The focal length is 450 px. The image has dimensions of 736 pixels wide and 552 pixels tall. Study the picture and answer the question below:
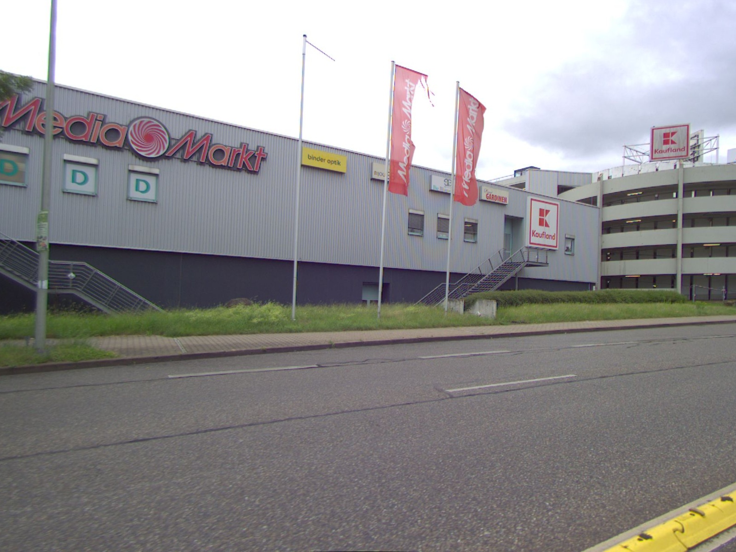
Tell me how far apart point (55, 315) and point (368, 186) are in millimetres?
20046

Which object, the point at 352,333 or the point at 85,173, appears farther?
the point at 85,173

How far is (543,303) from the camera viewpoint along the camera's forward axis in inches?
938

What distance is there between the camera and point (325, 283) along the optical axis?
92.5ft

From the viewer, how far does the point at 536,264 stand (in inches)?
1531

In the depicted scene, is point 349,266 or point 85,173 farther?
point 349,266

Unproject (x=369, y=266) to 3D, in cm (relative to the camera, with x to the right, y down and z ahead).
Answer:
(7, -64, 3000)

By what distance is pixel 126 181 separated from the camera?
2217 cm

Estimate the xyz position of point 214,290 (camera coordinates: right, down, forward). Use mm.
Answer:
(-8335, 727, 24512)

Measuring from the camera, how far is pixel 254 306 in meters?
15.8

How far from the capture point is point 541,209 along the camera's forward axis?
127 feet

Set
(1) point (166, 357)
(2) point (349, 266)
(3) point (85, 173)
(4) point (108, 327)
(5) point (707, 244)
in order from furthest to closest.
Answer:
(5) point (707, 244) > (2) point (349, 266) > (3) point (85, 173) > (4) point (108, 327) > (1) point (166, 357)

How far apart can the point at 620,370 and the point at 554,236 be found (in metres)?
34.0

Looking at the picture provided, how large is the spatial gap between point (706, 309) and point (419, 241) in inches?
736

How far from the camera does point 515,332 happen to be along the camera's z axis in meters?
15.9

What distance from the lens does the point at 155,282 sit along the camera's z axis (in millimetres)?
22952

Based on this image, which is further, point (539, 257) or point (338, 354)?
point (539, 257)

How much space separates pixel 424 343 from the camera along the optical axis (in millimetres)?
12735

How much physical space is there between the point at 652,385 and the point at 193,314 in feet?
40.0

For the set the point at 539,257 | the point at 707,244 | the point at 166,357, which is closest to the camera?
the point at 166,357

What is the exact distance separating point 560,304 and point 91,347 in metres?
21.4

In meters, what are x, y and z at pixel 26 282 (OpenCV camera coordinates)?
(-13.63, 0.24, 17.95)

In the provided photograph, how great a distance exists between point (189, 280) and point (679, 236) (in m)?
45.4
